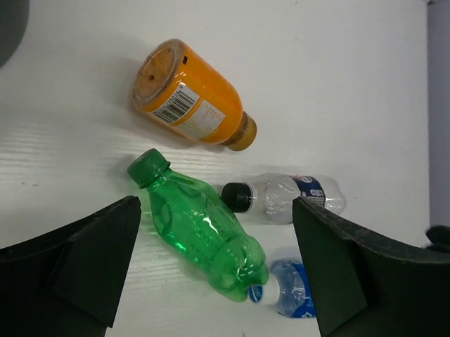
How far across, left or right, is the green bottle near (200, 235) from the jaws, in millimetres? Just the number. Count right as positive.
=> -16
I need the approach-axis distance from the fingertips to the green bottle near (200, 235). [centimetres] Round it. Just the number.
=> 2
